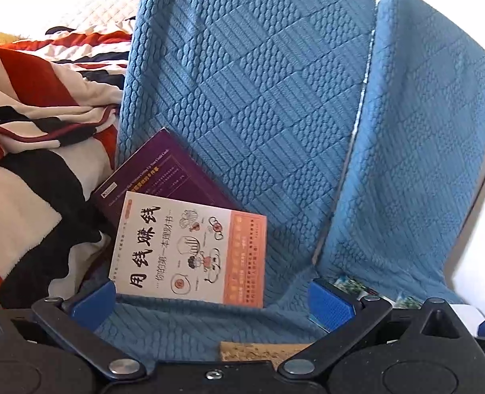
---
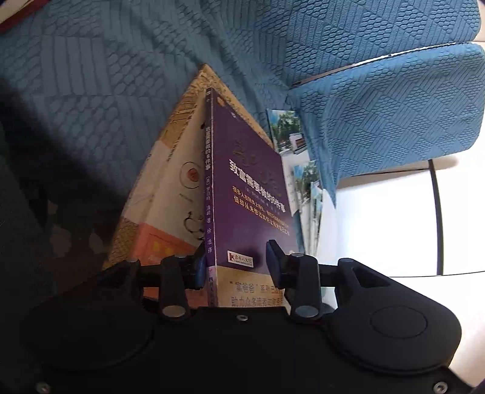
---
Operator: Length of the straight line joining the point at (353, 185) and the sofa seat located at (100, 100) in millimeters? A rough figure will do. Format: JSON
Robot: {"estimate_mm": 842}
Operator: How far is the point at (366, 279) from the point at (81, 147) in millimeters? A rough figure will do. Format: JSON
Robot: {"estimate_mm": 196}
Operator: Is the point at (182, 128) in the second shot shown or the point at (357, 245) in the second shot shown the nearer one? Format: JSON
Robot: {"estimate": "point at (182, 128) in the second shot shown"}
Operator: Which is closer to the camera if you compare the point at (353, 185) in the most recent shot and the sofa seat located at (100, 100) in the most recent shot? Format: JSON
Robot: {"estimate": "sofa seat located at (100, 100) in the most recent shot"}
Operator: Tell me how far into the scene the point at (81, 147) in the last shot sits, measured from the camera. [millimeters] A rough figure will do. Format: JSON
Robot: {"estimate_mm": 137}
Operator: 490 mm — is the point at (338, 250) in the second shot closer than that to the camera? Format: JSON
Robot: {"estimate": false}
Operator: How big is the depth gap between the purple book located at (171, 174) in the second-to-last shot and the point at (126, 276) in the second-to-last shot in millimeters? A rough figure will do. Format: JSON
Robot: {"estimate_mm": 67}
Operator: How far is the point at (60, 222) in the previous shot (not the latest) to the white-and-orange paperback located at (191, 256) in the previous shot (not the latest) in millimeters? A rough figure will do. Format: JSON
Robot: {"estimate_mm": 183}
